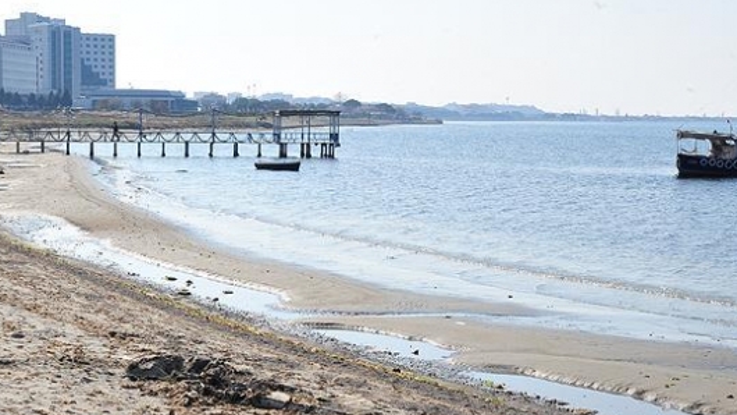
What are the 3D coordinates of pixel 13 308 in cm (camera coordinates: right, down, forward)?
(-461, 131, 1465)

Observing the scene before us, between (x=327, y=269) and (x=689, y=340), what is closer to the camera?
(x=689, y=340)

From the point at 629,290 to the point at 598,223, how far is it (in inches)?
685

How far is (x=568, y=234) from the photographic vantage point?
3722cm

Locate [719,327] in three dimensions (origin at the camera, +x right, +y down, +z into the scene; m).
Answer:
(6.02, 2.07, 19.93)

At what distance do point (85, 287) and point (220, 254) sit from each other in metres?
10.2

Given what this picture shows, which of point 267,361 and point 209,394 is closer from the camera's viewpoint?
point 209,394

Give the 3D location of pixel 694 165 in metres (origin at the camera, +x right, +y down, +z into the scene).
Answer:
(20.88, -2.73, 74.18)

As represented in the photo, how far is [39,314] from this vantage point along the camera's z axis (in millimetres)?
14490

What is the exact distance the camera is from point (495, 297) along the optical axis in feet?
74.5

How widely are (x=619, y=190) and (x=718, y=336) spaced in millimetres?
45817

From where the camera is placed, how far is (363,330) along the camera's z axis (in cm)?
1831

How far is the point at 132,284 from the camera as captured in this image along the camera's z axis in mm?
21077

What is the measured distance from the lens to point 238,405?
10.2 metres

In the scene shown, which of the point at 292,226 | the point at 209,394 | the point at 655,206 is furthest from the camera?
the point at 655,206

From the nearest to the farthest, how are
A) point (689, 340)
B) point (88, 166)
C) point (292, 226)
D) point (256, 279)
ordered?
point (689, 340), point (256, 279), point (292, 226), point (88, 166)

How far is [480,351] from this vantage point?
16.7 m

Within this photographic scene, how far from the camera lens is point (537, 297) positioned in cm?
2307

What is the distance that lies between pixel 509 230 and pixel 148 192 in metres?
22.2

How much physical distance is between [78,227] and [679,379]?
2265 centimetres

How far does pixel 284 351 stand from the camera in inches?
572

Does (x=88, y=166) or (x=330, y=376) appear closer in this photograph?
(x=330, y=376)

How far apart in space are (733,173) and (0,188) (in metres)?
46.8
